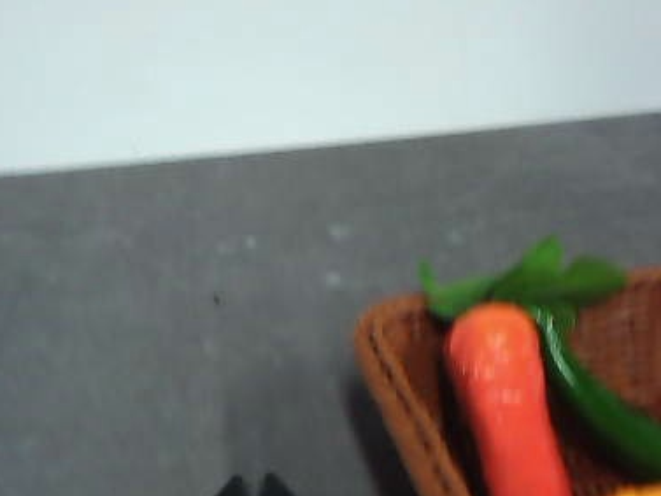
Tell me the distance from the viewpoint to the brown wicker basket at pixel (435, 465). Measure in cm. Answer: Roughly 26.4 cm
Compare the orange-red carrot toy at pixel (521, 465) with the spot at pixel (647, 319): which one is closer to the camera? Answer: The orange-red carrot toy at pixel (521, 465)
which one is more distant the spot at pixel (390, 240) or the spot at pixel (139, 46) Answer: The spot at pixel (139, 46)
